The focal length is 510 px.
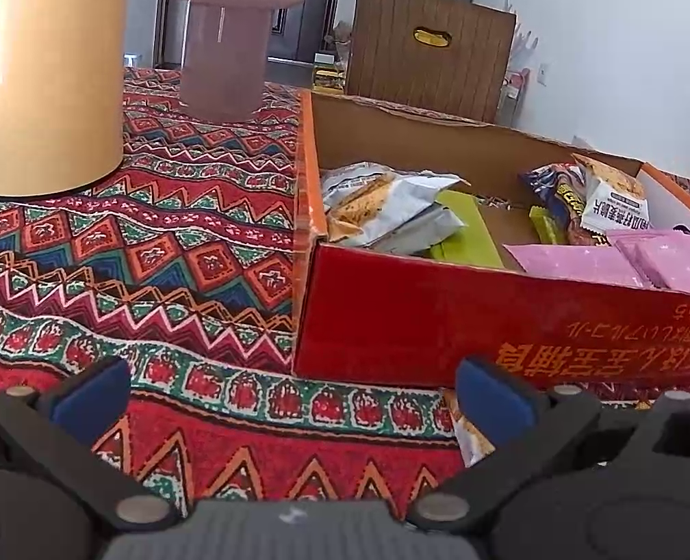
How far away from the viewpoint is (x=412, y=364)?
0.218 metres

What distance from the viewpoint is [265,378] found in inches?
8.52

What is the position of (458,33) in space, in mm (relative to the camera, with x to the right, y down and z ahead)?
(286, -583, 1108)

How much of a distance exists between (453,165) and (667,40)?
114.9 centimetres

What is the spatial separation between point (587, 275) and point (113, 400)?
0.775ft

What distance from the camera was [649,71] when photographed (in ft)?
3.772

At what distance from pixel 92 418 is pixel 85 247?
0.594 ft

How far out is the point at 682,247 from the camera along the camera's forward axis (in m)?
0.277

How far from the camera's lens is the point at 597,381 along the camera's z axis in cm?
24.0

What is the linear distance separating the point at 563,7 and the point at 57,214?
196.8cm

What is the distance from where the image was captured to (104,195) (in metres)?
0.312

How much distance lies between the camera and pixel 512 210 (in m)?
0.423

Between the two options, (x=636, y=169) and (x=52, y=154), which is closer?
(x=52, y=154)

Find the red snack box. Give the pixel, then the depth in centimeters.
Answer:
(528, 326), 20.9 centimeters

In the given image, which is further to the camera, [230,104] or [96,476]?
[230,104]

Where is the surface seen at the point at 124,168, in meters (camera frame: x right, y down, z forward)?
(-0.167, -0.083, 0.355)

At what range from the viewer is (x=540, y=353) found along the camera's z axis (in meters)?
0.220

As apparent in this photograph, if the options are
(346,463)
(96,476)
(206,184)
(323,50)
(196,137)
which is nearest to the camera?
(96,476)
